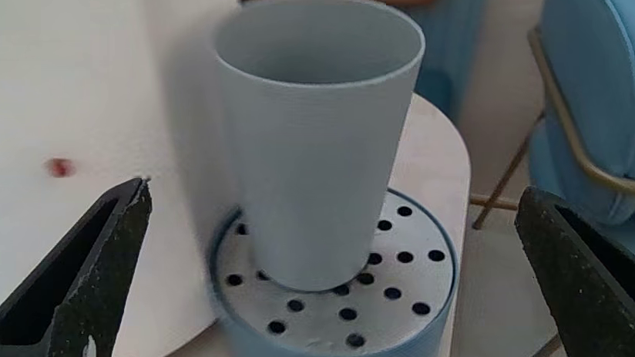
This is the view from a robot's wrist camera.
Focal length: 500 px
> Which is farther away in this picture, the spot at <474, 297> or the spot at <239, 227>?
The spot at <474, 297>
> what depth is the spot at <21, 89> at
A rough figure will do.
0.15 metres
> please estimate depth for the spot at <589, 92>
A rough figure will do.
0.72 metres
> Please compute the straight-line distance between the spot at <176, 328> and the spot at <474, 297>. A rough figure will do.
1.07 metres
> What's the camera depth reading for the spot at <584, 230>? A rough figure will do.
0.11 metres
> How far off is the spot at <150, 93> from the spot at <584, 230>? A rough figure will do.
0.14 metres
